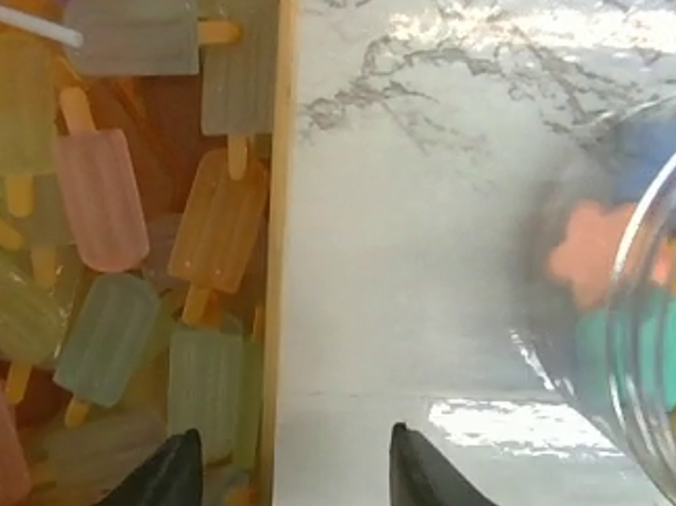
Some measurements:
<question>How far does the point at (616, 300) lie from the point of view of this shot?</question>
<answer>about 15.2 centimeters</answer>
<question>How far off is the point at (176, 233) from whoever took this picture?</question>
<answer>about 16.7 centimeters</answer>
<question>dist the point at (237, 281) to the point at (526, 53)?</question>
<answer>about 7.8 centimeters</answer>
